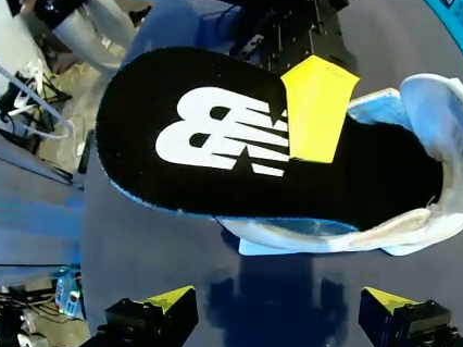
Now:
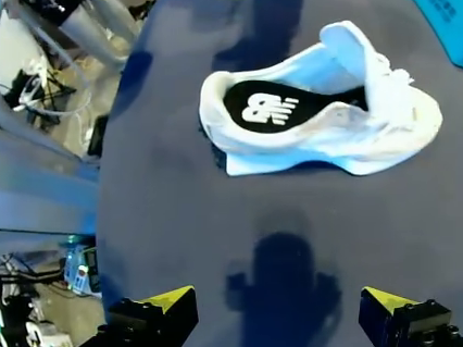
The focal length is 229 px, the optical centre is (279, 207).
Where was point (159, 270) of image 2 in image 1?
hidden
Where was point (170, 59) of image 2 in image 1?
hidden
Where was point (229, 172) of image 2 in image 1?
[241, 246]
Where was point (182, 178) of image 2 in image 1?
[178, 247]
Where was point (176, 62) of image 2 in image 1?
hidden
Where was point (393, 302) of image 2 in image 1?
on the gripper
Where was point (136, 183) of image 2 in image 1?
[122, 244]
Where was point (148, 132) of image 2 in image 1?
hidden
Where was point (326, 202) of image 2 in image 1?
[359, 284]
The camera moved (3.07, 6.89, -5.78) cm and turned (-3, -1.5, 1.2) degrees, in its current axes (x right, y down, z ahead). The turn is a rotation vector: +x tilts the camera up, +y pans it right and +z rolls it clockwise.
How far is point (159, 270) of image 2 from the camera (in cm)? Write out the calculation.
In image 1: hidden, so can't triangulate
Depth ≈ 26.7 cm
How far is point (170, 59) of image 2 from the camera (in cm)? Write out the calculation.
In image 1: hidden, so can't triangulate
Depth ≈ 30.2 cm
